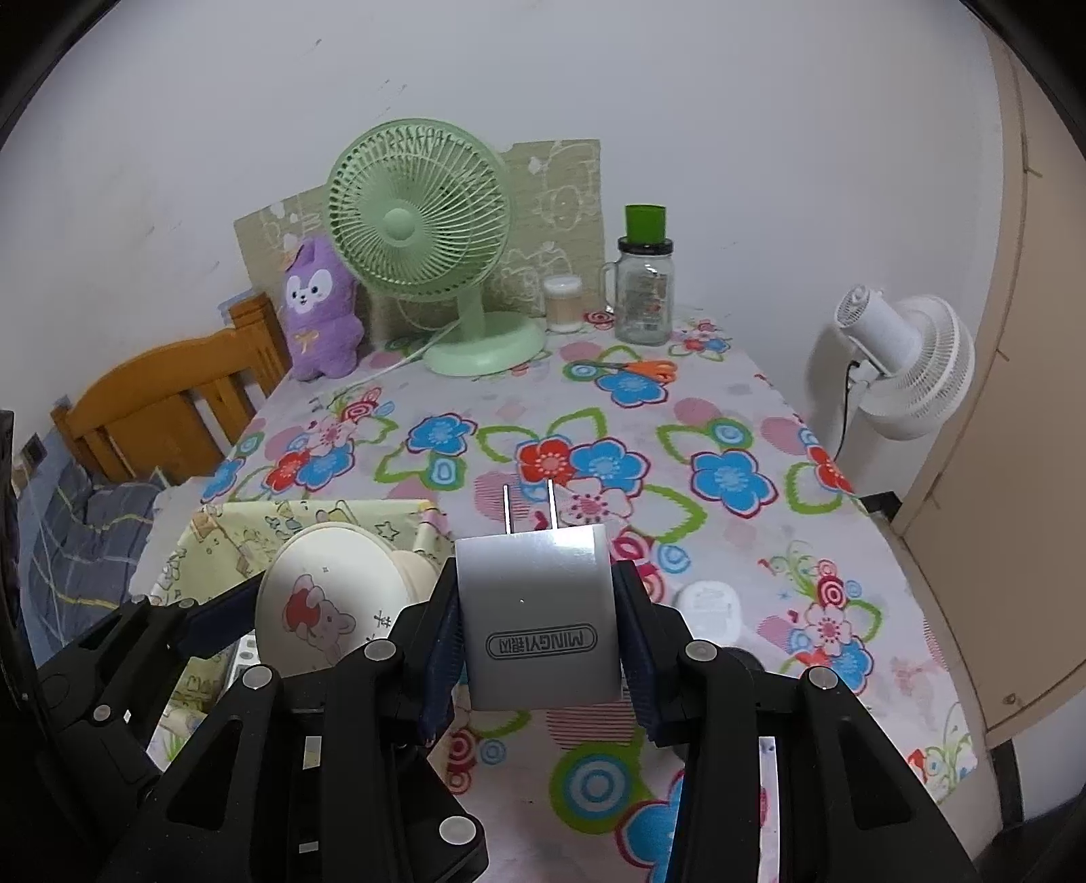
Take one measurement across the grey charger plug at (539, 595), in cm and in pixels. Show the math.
Actual span ≈ 3.7 cm
Endpoints: (461, 604), (612, 588)
Apparent span = √((612 - 461)² + (604 - 588)²) = 152 px
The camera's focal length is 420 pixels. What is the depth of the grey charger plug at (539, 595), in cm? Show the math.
Depth = focal length · actual span / apparent span = 420 · 3.7 / 152 = 10.2 cm
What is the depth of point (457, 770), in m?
0.191
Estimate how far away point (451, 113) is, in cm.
41.8
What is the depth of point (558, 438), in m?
0.406
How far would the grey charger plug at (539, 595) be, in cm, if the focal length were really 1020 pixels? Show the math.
Depth = focal length · actual span / apparent span = 1020 · 3.7 / 152 = 24.8 cm
